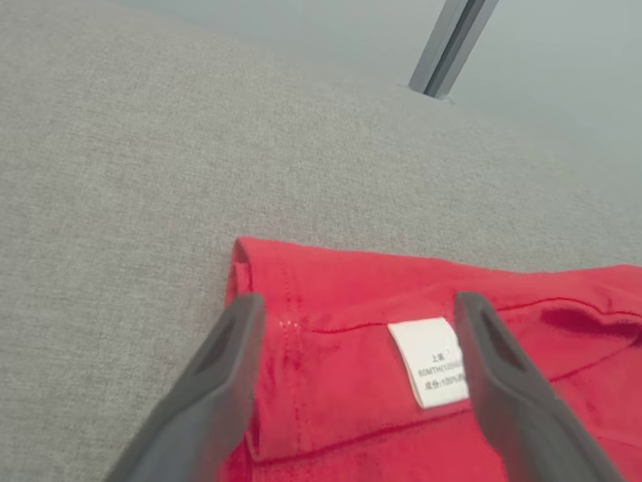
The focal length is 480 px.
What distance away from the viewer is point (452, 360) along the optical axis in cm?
16.0

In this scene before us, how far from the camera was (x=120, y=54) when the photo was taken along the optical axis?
11.42 inches

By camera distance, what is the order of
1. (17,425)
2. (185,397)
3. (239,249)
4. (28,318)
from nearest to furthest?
(185,397) < (17,425) < (28,318) < (239,249)

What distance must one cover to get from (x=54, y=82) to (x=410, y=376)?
224 millimetres

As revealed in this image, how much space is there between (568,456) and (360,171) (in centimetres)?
21.8

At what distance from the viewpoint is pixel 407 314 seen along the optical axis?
169 mm

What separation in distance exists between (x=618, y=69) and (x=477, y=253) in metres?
0.659

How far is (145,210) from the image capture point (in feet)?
0.666

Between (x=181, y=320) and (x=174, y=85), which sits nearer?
(x=181, y=320)

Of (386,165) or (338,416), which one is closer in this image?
(338,416)

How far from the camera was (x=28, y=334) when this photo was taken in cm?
15.5

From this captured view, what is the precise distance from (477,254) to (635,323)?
0.268ft

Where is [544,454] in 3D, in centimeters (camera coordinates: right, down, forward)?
(3.2, 3.0, 6.3)

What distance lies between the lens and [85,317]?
16.3cm

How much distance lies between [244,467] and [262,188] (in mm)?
134

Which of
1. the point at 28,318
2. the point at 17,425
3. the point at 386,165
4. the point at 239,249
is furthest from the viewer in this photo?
the point at 386,165

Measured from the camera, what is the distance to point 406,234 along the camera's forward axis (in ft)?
0.783

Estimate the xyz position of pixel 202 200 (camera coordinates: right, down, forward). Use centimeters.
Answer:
(-5.1, -1.7, 21.6)

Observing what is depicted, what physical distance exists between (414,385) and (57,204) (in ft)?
0.494

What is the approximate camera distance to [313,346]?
149 millimetres

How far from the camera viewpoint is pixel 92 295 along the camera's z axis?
169 mm

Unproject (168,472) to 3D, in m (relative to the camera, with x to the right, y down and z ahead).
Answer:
(-0.021, 0.032, 0.066)

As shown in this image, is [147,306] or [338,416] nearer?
[338,416]
